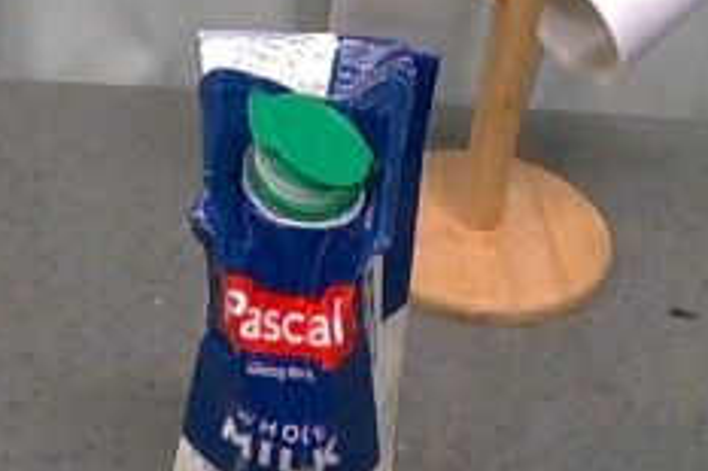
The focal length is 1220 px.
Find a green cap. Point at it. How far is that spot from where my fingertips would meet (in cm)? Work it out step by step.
Where the fingertips would meet: at (398, 423), depth ≈ 10.2 cm
Green cap: at (308, 168), depth ≈ 29.4 cm
Forward = object depth - fingertip depth = 29.4 - 10.2 = 19.2 cm
Right of the fingertips ≈ -0.2 cm
Down from the fingertips ≈ -2.7 cm
Straight-line distance = √(forward² + right² + down²) = √(19.2² + (-0.2)² + (-2.7)²) = 19.4 cm
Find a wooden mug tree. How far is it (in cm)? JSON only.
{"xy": [515, 244], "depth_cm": 58.6}
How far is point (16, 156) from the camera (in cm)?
64.9
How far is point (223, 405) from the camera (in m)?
0.313
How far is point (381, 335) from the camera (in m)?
0.339
